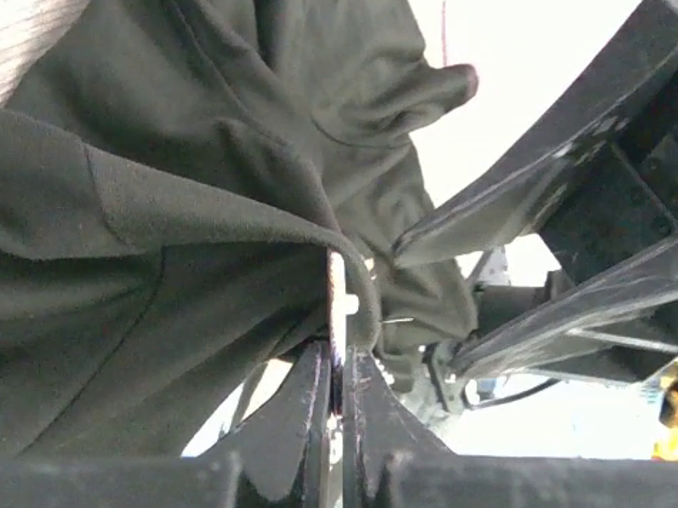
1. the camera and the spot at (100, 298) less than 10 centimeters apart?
No.
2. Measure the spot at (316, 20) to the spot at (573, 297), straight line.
25.0 centimeters.
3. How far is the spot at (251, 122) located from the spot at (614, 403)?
78.7 centimeters.
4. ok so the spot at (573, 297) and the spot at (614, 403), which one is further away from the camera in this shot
The spot at (614, 403).
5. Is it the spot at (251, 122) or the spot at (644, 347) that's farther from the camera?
The spot at (251, 122).
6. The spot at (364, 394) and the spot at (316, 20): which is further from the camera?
The spot at (316, 20).
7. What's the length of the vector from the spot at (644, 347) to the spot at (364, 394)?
14.1 centimeters.
